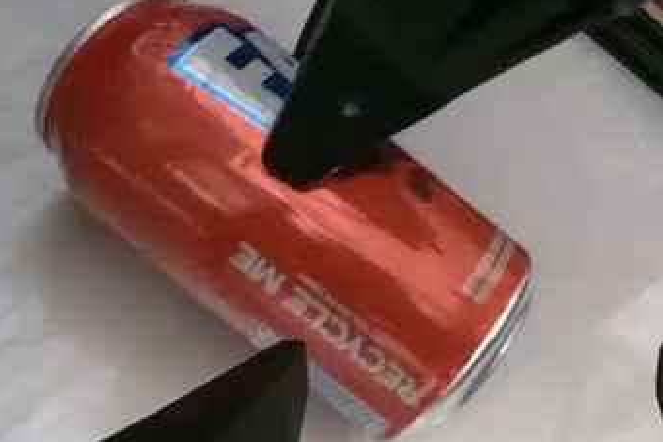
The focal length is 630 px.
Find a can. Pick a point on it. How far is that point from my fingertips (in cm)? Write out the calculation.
Where the fingertips would meet: at (479, 365), depth ≈ 11.0 cm
Can: at (358, 265), depth ≈ 13.6 cm
Ahead = object depth − fingertip depth = 13.6 − 11.0 = 2.6 cm
Right of the fingertips ≈ -2.4 cm
Down from the fingertips ≈ -1.7 cm
Distance = √(ahead² + right² + down²) = √(2.6² + (-2.4)² + (-1.7)²) = 3.9 cm
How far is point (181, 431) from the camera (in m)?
0.071
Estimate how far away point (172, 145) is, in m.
0.136
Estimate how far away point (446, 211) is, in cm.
14.5
